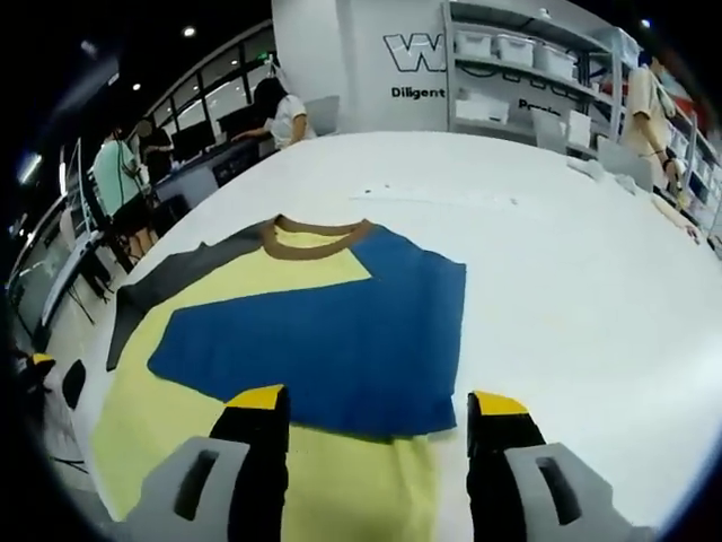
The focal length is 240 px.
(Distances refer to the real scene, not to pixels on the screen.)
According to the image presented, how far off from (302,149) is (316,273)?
0.686 m

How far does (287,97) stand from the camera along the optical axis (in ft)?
4.312

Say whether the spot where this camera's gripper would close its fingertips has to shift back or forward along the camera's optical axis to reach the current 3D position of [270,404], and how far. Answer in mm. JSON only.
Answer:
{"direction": "back", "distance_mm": 49}

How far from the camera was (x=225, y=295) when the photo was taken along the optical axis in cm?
22.1

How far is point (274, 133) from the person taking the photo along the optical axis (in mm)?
1545

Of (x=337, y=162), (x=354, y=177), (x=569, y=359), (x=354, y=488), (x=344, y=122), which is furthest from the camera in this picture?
(x=344, y=122)

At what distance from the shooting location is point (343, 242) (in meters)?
0.253

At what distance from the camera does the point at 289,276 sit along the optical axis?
22.9 cm

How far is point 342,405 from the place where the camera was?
0.442 feet

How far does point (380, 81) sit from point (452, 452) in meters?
2.665

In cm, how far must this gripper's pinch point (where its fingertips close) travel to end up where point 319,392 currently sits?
5.1

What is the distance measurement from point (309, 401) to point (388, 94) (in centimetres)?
260.7

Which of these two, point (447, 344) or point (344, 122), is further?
point (344, 122)

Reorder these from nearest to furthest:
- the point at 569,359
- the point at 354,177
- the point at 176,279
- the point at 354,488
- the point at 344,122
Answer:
the point at 354,488 → the point at 569,359 → the point at 176,279 → the point at 354,177 → the point at 344,122

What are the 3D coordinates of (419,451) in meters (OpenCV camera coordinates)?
(0.026, 0.097, 0.111)

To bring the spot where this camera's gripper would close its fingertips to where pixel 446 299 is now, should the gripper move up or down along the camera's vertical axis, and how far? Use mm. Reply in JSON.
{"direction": "up", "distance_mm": 42}

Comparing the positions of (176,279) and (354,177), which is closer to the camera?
(176,279)

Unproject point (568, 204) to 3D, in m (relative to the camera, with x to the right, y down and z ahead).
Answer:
(0.347, -0.140, 0.304)

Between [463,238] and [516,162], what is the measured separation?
42.1 cm

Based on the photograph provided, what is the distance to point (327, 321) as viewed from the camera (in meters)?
0.183

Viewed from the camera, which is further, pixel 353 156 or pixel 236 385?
pixel 353 156

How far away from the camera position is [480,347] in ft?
0.514

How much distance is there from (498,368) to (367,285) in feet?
0.416

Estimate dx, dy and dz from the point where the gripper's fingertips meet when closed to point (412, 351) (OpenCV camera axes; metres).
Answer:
(0.015, -0.009, 0.030)

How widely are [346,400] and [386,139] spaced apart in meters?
0.750

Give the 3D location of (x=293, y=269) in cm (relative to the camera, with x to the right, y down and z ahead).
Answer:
(-8.1, -1.4, 23.5)

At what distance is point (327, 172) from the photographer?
1.508ft
